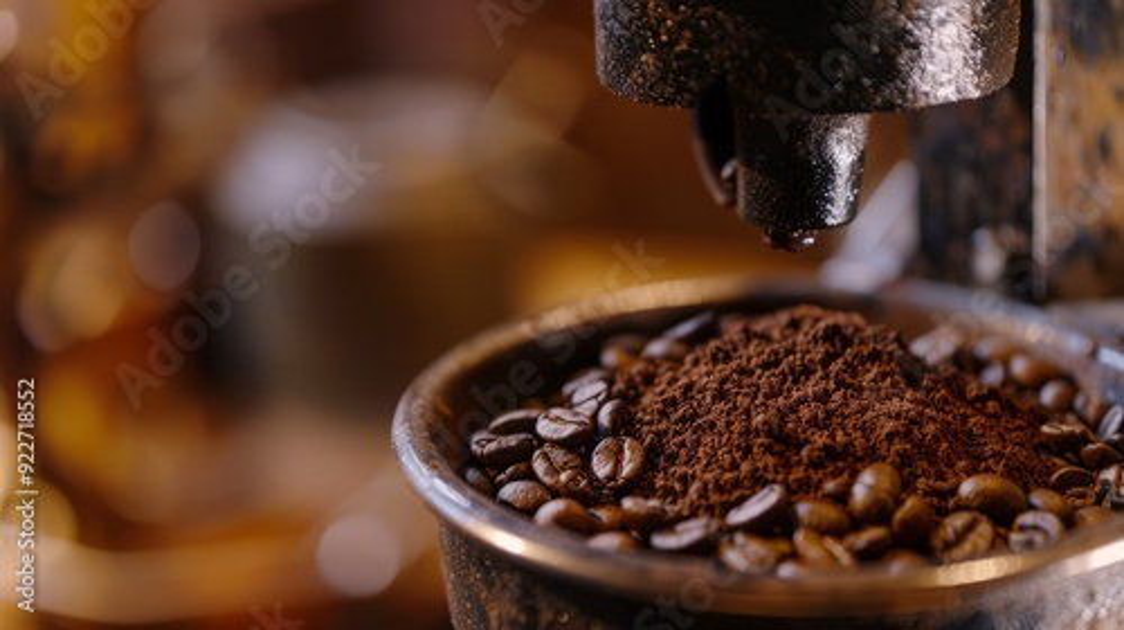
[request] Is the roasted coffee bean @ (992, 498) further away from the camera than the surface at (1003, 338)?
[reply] nope
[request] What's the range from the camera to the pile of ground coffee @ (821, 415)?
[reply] ~31.5 cm
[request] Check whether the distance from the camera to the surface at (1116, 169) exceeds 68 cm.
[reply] nope
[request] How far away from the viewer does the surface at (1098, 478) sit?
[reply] ~31.5 cm
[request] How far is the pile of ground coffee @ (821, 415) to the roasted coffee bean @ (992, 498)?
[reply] ~3.1 cm
